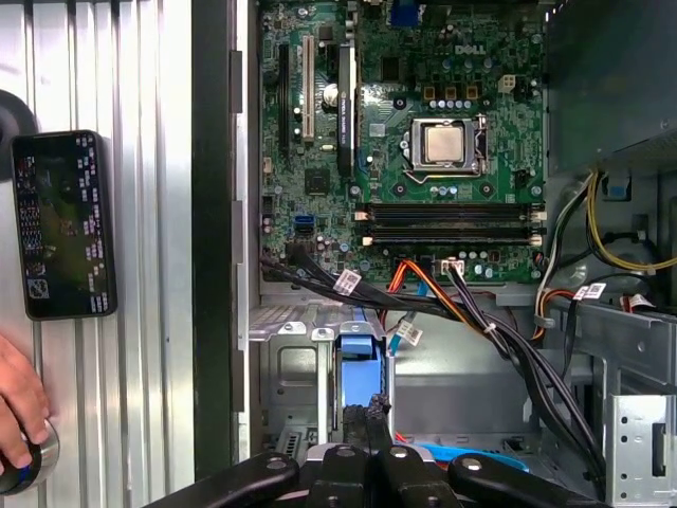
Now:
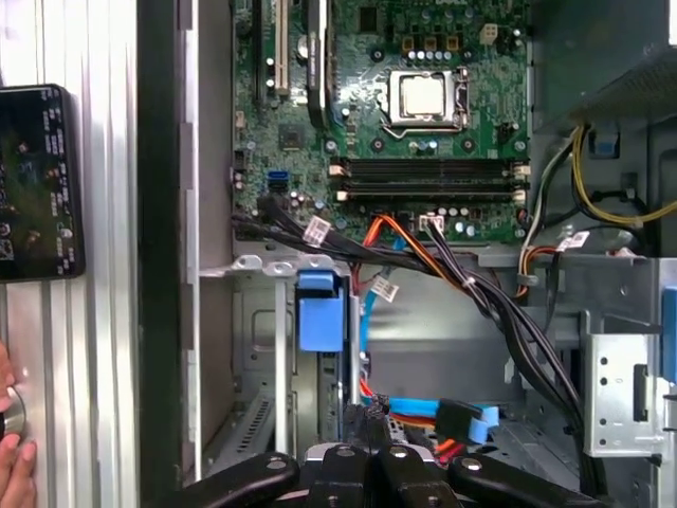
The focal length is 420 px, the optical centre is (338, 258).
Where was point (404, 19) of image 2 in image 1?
[425, 68]
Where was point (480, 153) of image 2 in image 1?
[498, 198]
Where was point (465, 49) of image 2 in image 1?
[484, 97]
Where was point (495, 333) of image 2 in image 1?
[512, 372]
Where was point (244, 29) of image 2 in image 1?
[272, 78]
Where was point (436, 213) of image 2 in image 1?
[457, 257]
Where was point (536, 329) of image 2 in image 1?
[555, 375]
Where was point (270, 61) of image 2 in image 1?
[297, 110]
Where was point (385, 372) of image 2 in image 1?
[405, 404]
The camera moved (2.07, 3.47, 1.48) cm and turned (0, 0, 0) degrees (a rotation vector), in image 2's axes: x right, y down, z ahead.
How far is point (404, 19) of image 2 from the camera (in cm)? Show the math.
Match in image 1: (425, 68)
Lens distortion: small
Without the rotation = (425, 68) rotated by (0, 0, 0) degrees = (425, 68)
Parallax in y = 68 - 19 = 49 px
Pixels from centre = 68 - 258 = -190 px
Depth = (focal length · move down - pixels from centre · move ahead) / parallax = (420 · 3.47 - (-190) · 1.48) / 49 = (1457.4 - (-281.2)) / 49 = 1738.6 / 49 = 35.5 cm
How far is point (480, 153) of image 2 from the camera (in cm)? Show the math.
Match in image 1: (498, 198)
Lens distortion: small
Without the rotation = (498, 198) rotated by (0, 0, 0) degrees = (498, 198)
Parallax in y = 198 - 153 = 45 px
Pixels from centre = 198 - 258 = -60 px
Depth = (focal length · move down - pixels from centre · move ahead) / parallax = (420 · 3.47 - (-60) · 1.48) / 45 = (1457.4 - (-88.8)) / 45 = 1546.2 / 45 = 34.4 cm
